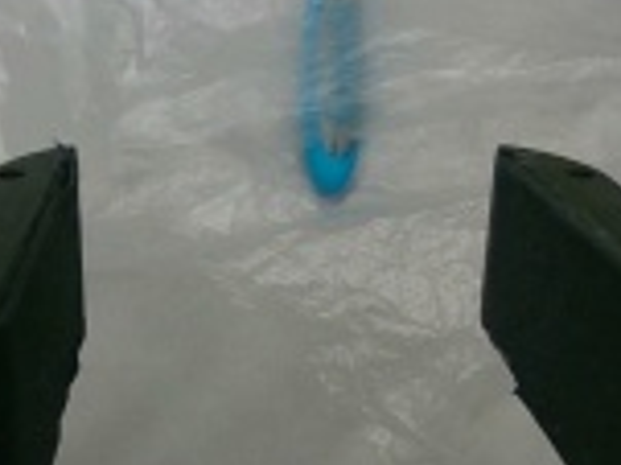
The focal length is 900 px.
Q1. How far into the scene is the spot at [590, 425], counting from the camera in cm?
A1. 9.0 centimeters or so.

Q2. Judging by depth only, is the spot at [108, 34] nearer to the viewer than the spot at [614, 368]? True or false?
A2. False.

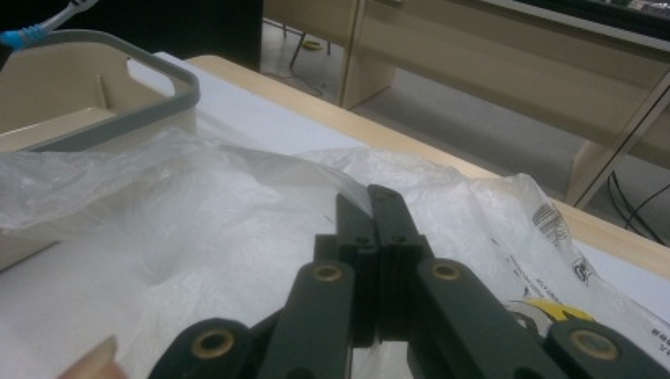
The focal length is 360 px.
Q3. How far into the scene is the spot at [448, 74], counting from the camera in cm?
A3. 157.6 centimeters or so.

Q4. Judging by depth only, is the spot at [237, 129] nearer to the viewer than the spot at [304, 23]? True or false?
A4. True.

